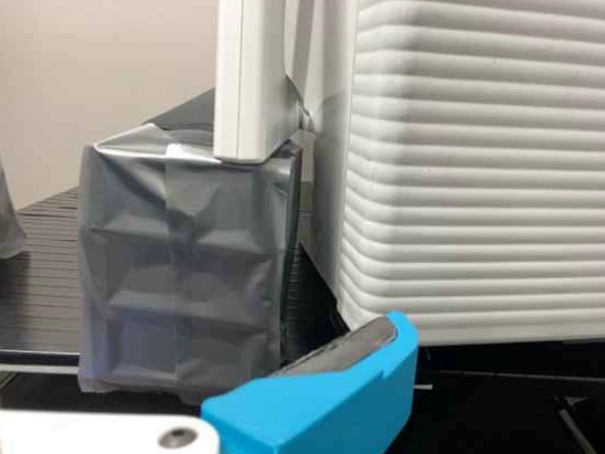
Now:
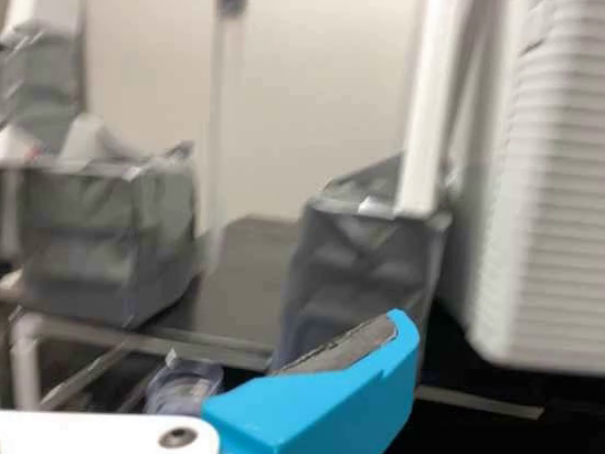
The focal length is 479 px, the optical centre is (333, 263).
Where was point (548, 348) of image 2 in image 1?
[424, 325]
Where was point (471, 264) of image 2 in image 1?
[335, 221]
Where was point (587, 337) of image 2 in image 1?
[471, 306]
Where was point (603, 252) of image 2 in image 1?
[484, 198]
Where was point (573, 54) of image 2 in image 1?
out of view
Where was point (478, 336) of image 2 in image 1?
[344, 314]
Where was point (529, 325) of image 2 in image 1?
[400, 299]
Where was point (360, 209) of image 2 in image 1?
[166, 156]
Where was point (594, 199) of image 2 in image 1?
[470, 127]
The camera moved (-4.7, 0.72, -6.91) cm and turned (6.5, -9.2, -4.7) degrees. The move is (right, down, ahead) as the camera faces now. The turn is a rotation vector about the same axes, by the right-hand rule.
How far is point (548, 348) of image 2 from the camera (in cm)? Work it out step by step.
Same point in image 1: (424, 325)
Lens distortion: small
With the camera's turn undone = (424, 325) rotated by (-6.5, 9.2, 4.7) degrees = (502, 397)
Shift in y = 397 − 348 = 49 px
Pixels from centre = 397 − 263 = 134 px
Depth = (focal length × move down − pixels from centre × move ahead) / shift = (479 × 0.72 − 134 × (-6.91)) / 49 = (344.88 − (-925.94)) / 49 = 1270.82 / 49 = 25.9 cm
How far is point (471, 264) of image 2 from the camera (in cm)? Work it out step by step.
Same point in image 1: (335, 221)
Lens distortion: small
With the camera's turn undone = (335, 221) rotated by (-6.5, 9.2, 4.7) degrees = (414, 279)
Shift in x = 414 − 471 = -57 px
Pixels from centre = 414 − 333 = 81 px
Depth = (focal length × move right − pixels from centre × move ahead) / shift = (479 × (-4.7) − 81 × (-6.91)) / (-57) = (-2251.3 − (-559.71)) / (-57) = -1691.59 / (-57) = 29.7 cm
